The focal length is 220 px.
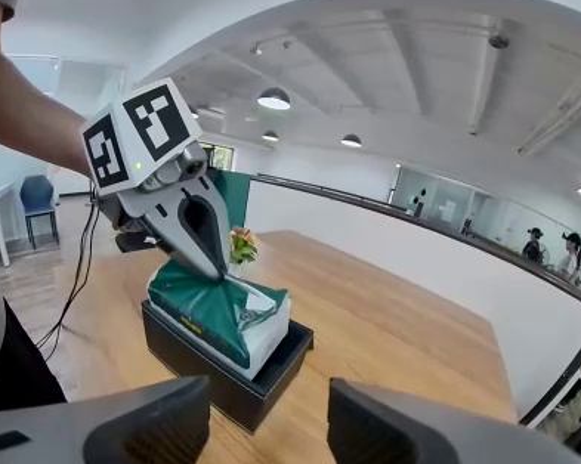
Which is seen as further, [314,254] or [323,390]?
[314,254]

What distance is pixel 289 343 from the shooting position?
289 mm

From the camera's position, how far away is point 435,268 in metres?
0.806

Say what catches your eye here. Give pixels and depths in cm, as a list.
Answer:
- shallow black rectangular box [246, 398]: 18.5 cm
- green plastic-wrapped tissue pack [212, 306]: 20.3 cm

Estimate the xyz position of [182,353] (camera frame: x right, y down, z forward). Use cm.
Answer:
(-13.1, 14.4, 22.6)

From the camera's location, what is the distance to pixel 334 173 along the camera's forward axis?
642.4 centimetres

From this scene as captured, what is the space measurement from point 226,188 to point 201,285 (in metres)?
1.419

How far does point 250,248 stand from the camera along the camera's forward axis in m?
0.502

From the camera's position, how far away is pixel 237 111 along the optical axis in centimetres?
565.5

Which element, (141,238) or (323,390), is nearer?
(323,390)

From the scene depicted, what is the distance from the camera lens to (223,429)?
0.196 metres

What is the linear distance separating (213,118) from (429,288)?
611.9 centimetres

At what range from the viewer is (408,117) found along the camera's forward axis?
5.372m

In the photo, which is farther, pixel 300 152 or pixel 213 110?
pixel 300 152

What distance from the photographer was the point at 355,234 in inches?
39.86

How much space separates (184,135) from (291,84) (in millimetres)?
5793

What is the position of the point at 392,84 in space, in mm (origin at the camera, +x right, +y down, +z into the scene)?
(2196, -3233, 4354)

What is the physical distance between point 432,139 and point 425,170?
32.49 inches
